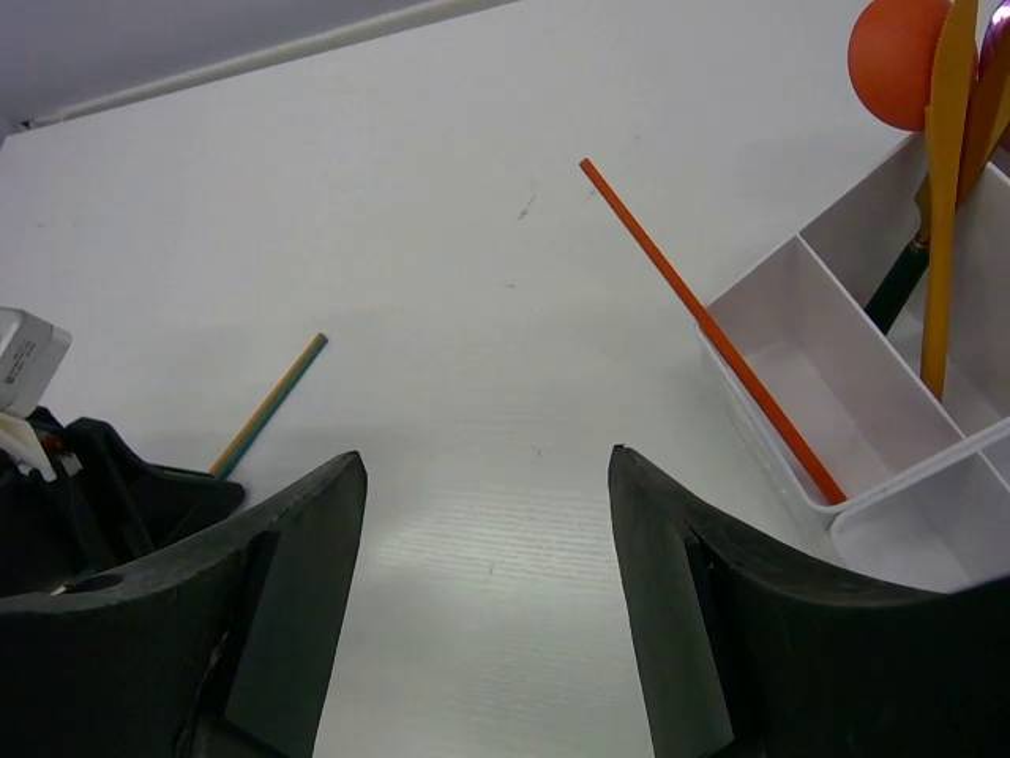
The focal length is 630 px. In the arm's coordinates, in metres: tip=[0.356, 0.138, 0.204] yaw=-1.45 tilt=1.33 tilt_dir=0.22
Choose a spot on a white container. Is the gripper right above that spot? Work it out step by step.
White container: pixel (881, 433)
Spot straight below the gripper: (635, 567)
Error right in the image ≈ 0.112 m
Error up in the image ≈ 0.043 m
Image right, in the arm's axes = (cos(yaw), sin(yaw)) = (cos(-1.45), sin(-1.45)) = (0.121, -0.993)
Image up, in the arm's axes = (-sin(yaw), cos(yaw)) = (0.993, 0.121)
Move = error right · image right + error up · image up = 0.112 · (0.121, -0.993) + 0.043 · (0.993, 0.121) = (0.056, -0.106) m
Target = tip + move = (0.356, 0.138) + (0.056, -0.106) = (0.412, 0.032) m
Distance to move = √(0.056² + (-0.106)²) = 0.120 m
Lined up (within 0.02 m)? 0.120 ≥ 0.02, so no
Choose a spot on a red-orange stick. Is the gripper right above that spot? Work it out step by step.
Red-orange stick: pixel (805, 454)
Spot straight below the gripper: (635, 567)
Error right in the image ≈ 0.084 m
Error up in the image ≈ 0.041 m
Image right, in the arm's axes = (cos(yaw), sin(yaw)) = (cos(-1.45), sin(-1.45)) = (0.121, -0.993)
Image up, in the arm's axes = (-sin(yaw), cos(yaw)) = (0.993, 0.121)
Move = error right · image right + error up · image up = 0.084 · (0.121, -0.993) + 0.041 · (0.993, 0.121) = (0.051, -0.078) m
Target = tip + move = (0.356, 0.138) + (0.051, -0.078) = (0.407, 0.060) m
Distance to move = √(0.051² + (-0.078)²) = 0.093 m
Lined up (within 0.02 m)? 0.093 ≥ 0.02, so no
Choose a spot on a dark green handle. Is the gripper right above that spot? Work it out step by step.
Dark green handle: pixel (909, 267)
Spot straight below the gripper: (635, 567)
Error right in the image ≈ 0.127 m
Error up in the image ≈ 0.088 m
Image right, in the arm's axes = (cos(yaw), sin(yaw)) = (cos(-1.45), sin(-1.45)) = (0.121, -0.993)
Image up, in the arm's axes = (-sin(yaw), cos(yaw)) = (0.993, 0.121)
Move = error right · image right + error up · image up = 0.127 · (0.121, -0.993) + 0.088 · (0.993, 0.121) = (0.103, -0.115) m
Target = tip + move = (0.356, 0.138) + (0.103, -0.115) = (0.459, 0.023) m
Distance to move = √(0.103² + (-0.115)²) = 0.154 m
Lined up (within 0.02 m)? 0.154 ≥ 0.02, so no
